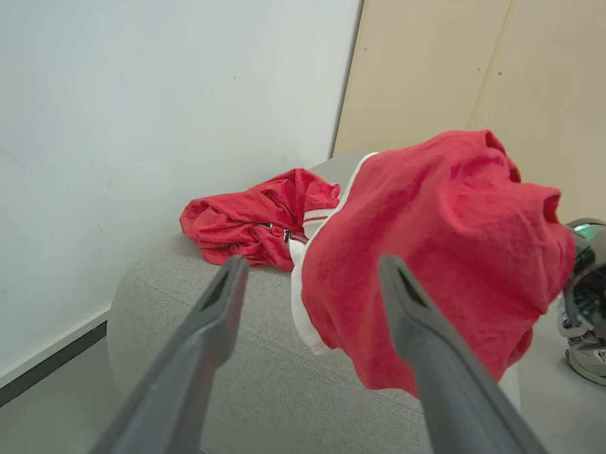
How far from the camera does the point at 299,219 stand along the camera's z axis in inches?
18.19

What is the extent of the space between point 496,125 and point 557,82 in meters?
0.24

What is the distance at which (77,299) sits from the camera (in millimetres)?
635

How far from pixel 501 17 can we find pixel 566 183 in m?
0.69

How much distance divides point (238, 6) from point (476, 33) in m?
0.95

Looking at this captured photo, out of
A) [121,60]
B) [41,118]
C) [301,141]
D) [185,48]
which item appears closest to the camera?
[41,118]

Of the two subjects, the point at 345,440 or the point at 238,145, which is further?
the point at 238,145

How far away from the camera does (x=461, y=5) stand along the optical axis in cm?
121.7

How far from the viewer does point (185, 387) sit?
0.06 meters

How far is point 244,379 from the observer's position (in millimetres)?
367

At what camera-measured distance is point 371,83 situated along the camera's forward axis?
4.844 ft

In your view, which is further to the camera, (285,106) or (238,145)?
(285,106)

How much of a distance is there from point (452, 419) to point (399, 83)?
156.6 cm

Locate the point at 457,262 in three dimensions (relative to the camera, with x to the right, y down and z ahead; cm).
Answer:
(7.7, 1.8, 15.9)

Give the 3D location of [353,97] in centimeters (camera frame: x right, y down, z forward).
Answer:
(23.8, -60.8, 152.9)

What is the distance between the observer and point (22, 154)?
474 mm

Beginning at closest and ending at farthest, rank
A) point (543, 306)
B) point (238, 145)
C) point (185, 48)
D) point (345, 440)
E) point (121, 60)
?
1. point (543, 306)
2. point (345, 440)
3. point (121, 60)
4. point (185, 48)
5. point (238, 145)

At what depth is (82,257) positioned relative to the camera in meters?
0.62

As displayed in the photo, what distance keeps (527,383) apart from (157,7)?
1183 mm

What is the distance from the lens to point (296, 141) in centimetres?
132.4

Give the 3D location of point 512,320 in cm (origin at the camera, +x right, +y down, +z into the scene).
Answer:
(10.6, 4.7, 15.9)

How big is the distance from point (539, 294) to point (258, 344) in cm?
29.5

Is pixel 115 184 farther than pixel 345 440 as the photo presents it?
Yes
